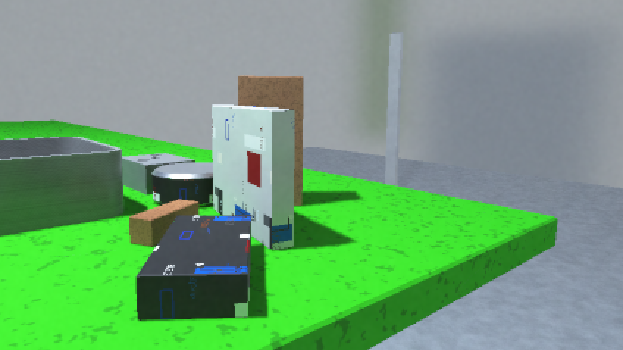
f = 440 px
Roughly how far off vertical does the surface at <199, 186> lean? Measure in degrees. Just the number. 1
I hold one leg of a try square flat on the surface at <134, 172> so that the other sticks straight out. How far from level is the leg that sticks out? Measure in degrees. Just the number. 0
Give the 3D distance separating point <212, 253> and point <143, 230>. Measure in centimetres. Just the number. 10.4
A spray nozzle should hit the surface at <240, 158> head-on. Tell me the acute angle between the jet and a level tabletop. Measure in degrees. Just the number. 0
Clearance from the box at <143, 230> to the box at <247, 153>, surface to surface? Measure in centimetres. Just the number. 2.8
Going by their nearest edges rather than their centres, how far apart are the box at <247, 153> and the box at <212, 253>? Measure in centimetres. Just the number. 0.8
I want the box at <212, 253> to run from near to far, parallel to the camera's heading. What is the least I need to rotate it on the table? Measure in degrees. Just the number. 7
